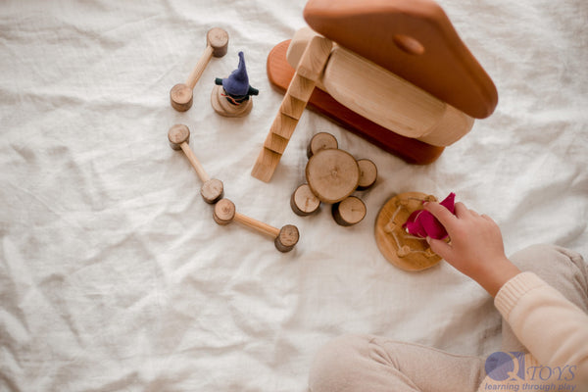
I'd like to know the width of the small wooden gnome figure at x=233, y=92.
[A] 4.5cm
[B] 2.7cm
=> [A] 4.5cm
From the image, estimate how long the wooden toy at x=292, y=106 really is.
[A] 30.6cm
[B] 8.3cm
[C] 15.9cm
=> [C] 15.9cm
